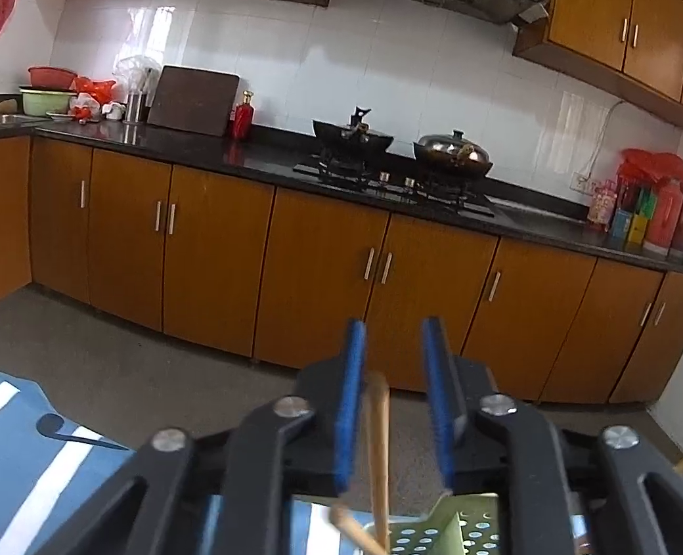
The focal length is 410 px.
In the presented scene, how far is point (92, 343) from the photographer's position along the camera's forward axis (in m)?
1.398

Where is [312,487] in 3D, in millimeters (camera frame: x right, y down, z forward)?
(-7, 42, 72)

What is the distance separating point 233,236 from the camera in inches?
52.72

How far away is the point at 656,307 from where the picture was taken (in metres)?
1.318

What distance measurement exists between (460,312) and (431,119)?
88.9 cm

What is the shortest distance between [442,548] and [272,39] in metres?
1.912

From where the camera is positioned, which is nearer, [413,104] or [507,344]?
[507,344]

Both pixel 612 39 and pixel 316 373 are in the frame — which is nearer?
pixel 316 373

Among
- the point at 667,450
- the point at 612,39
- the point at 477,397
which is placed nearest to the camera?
the point at 477,397

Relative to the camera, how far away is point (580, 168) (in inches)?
66.53

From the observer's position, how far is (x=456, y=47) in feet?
5.097

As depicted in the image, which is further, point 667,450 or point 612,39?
point 667,450

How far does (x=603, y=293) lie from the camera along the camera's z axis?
1321 millimetres

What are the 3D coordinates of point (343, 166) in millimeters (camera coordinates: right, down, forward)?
(2, -416, 1482)

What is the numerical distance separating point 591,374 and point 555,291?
0.487m

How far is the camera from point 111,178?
4.249 ft

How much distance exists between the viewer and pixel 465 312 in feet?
4.542

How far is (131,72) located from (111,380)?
141.3 centimetres

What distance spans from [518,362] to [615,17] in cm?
149.5

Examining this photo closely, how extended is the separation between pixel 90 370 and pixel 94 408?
199mm

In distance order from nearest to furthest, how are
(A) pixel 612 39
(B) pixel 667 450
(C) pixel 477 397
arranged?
1. (C) pixel 477 397
2. (A) pixel 612 39
3. (B) pixel 667 450

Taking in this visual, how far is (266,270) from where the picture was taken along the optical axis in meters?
1.376

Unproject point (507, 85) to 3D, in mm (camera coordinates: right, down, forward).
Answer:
(752, -878, 1592)
